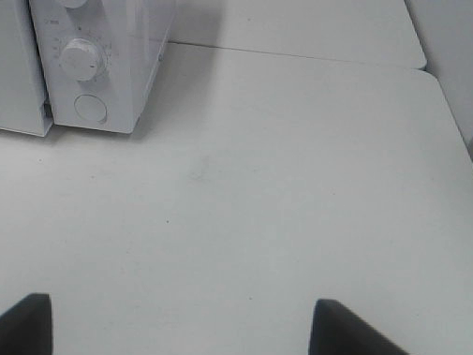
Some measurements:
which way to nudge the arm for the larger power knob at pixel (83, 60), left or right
That's left.
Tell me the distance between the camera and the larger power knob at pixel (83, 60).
I'd estimate 17.8 inches.
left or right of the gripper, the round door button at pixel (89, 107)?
Left, judging by the image.
